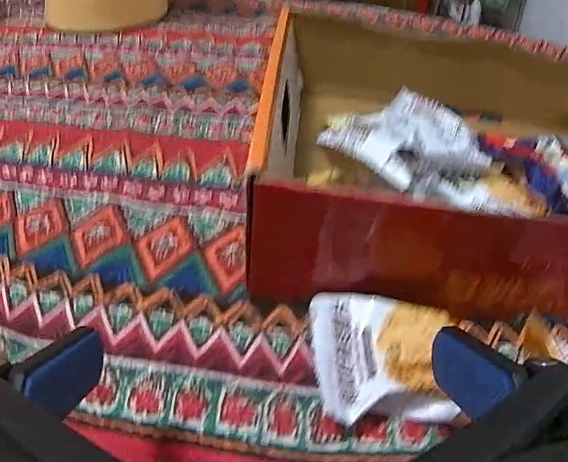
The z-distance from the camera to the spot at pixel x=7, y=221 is 0.259 meters.
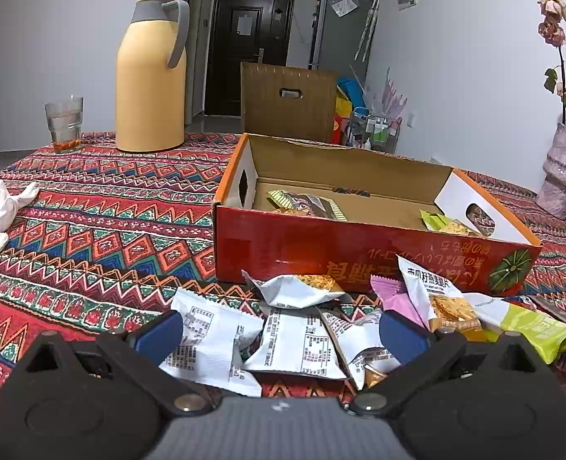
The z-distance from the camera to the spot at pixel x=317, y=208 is 0.346 meters.
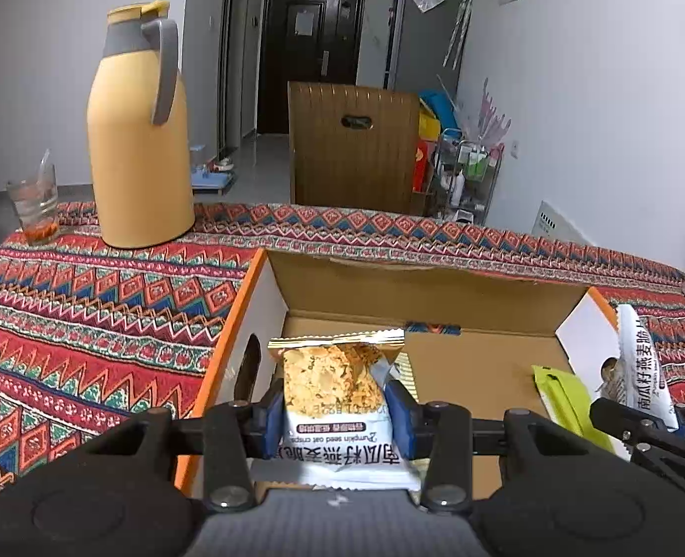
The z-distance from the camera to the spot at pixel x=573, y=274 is 0.490 meters.
